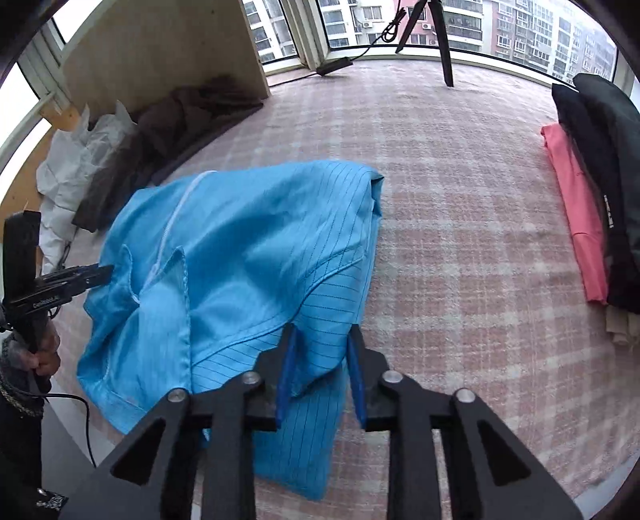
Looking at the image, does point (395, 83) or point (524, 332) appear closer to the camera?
point (524, 332)

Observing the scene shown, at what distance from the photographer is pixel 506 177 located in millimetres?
180

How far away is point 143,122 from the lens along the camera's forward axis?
0.283 metres

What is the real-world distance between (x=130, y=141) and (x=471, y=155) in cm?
48.8

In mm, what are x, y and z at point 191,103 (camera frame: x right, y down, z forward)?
(-215, -275, 302)

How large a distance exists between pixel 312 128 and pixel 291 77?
0.238 metres

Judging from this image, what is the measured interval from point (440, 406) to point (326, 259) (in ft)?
0.258

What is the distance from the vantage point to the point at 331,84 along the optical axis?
0.324 m

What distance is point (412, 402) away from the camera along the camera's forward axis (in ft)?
0.205

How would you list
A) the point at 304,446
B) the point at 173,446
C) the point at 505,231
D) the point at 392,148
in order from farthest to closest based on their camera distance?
the point at 392,148 > the point at 505,231 > the point at 304,446 > the point at 173,446

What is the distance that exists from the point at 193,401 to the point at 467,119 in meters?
0.357

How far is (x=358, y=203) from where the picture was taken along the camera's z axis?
5.06 inches

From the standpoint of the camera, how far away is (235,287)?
14.2cm

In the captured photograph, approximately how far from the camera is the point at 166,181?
29.7 cm

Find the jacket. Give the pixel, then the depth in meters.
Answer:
[248, 239], 0.147 meters

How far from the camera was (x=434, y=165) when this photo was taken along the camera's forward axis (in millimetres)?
202

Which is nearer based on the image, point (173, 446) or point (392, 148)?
point (173, 446)

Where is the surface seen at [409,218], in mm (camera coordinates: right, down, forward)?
(69, -39, 184)
